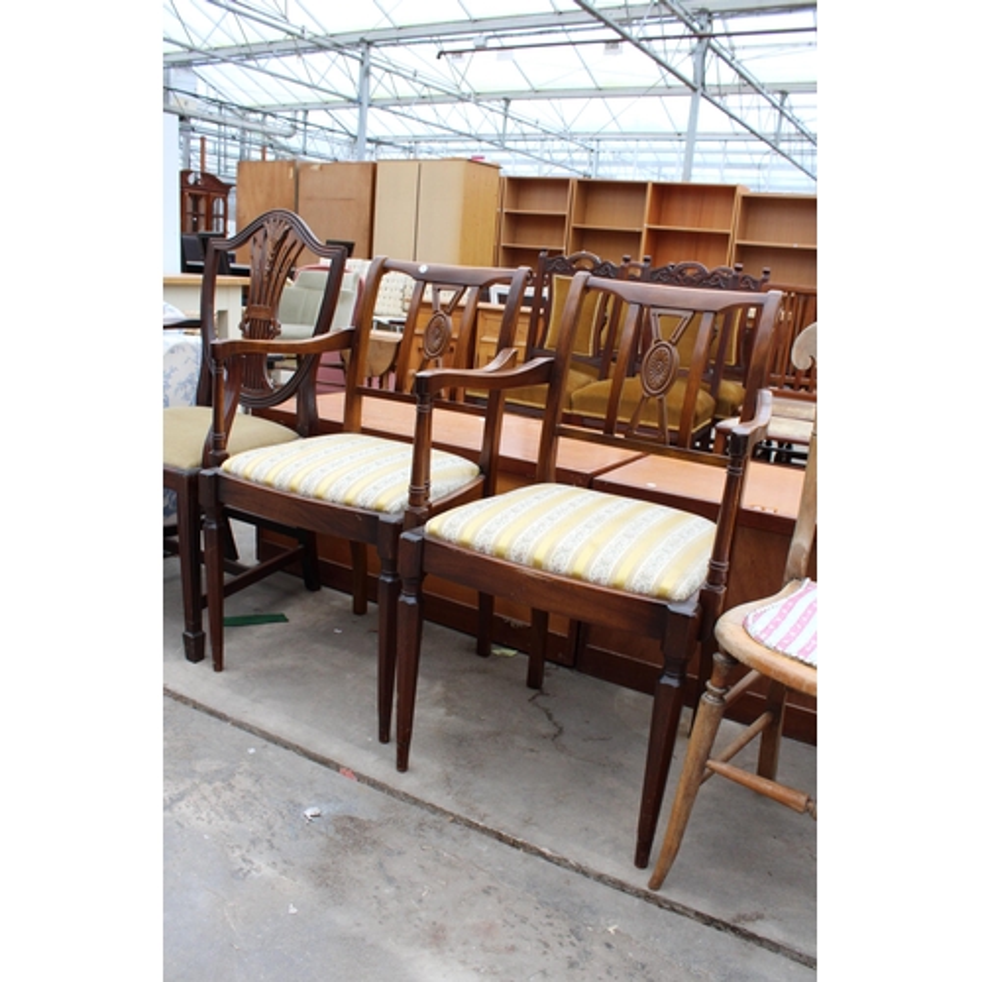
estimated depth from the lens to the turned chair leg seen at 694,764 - 2.04 m
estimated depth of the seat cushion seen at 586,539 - 2.17 m
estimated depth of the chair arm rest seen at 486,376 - 2.39 m
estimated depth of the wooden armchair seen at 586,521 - 2.24 m
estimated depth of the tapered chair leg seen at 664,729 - 2.08 m
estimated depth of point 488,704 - 2.66 m
